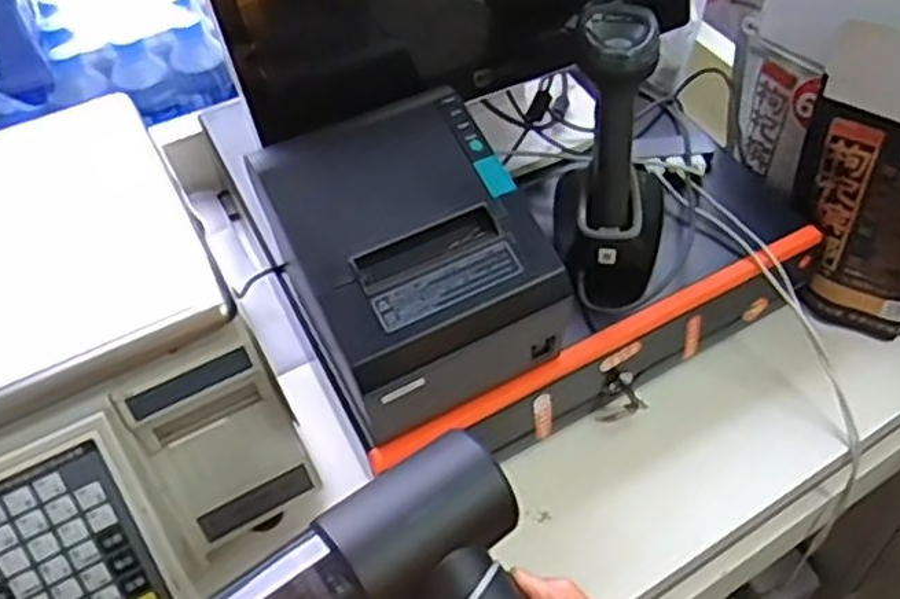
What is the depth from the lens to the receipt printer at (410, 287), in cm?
57.5
